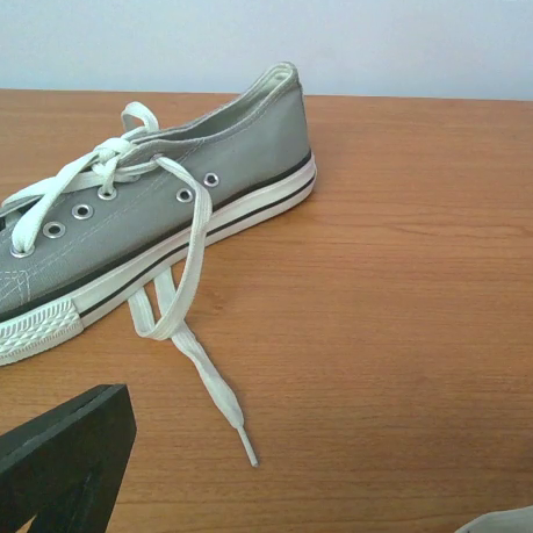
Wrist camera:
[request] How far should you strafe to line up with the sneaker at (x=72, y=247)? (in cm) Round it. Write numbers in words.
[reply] thirteen centimetres left
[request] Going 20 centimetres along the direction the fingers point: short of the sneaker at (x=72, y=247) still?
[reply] no
